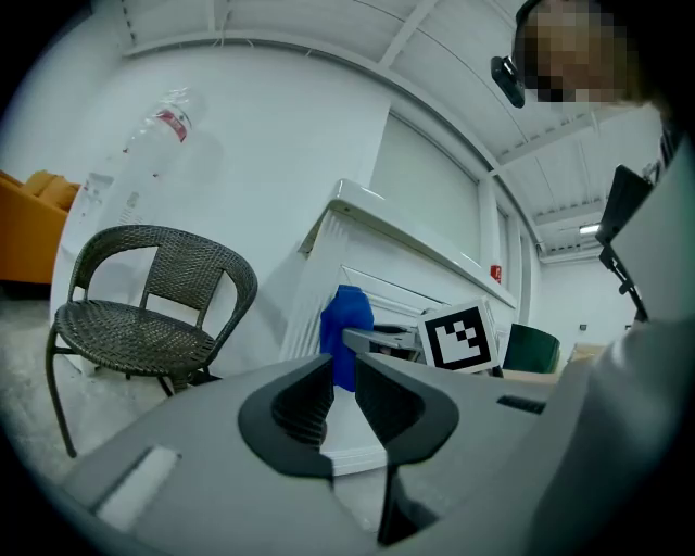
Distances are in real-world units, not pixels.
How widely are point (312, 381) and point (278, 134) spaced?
3.981 feet

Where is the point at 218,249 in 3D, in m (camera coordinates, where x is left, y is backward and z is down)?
(0.503, -0.554, -0.098)

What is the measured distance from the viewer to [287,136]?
2.613 feet

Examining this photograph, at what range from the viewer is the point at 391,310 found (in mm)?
323

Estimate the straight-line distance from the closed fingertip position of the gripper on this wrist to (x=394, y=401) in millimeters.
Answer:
46

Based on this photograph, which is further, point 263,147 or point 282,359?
point 263,147

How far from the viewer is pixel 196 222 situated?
59.5cm

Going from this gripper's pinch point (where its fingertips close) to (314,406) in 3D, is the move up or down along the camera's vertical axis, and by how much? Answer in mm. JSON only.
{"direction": "down", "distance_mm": 25}

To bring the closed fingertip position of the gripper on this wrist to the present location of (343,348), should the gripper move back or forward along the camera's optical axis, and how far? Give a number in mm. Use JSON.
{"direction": "forward", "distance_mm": 128}

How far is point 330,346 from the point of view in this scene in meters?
0.241

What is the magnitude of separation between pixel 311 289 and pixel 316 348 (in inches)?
3.93

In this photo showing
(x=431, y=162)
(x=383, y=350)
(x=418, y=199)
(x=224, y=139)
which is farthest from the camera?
(x=431, y=162)

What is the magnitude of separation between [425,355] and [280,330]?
2.270ft

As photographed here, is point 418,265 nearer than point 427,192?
Yes

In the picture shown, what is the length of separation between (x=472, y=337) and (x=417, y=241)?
238 mm

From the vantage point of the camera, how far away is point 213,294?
1.657 feet

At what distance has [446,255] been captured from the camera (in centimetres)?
35.3

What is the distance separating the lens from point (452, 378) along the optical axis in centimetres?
6.4

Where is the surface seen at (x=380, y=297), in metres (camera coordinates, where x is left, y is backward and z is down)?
(-0.068, -0.313, 0.045)

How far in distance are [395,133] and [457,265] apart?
5.569 ft

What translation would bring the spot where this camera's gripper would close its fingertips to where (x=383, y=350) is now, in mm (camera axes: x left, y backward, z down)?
(-38, -73, 38)

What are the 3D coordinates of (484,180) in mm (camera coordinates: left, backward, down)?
(-1943, -1699, -1302)

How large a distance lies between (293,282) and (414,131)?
6.737 ft

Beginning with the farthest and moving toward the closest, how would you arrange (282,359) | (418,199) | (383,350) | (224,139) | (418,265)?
(418,199)
(224,139)
(418,265)
(282,359)
(383,350)

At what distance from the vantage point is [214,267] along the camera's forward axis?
0.524m

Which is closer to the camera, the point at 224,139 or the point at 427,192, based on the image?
the point at 224,139

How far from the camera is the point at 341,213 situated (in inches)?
11.44
